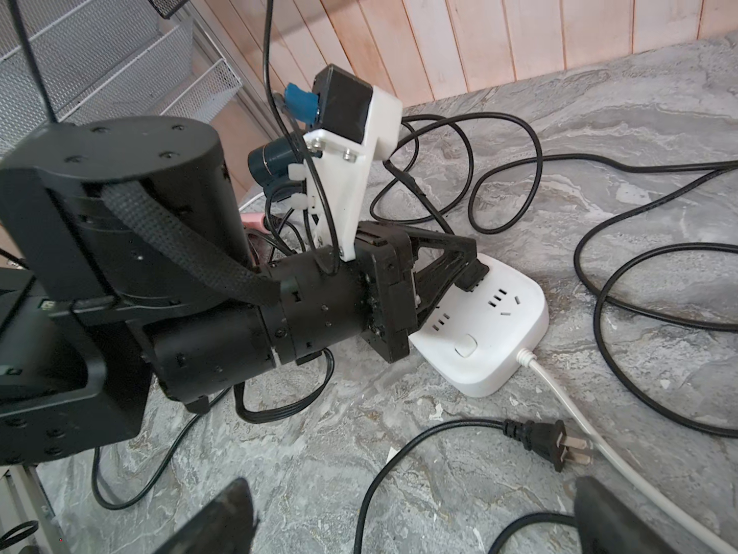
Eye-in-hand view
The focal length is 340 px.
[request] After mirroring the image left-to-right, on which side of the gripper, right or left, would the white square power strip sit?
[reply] Left.
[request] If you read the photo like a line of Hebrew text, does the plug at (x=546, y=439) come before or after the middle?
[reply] Before.
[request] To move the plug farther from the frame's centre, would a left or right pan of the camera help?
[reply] Left.
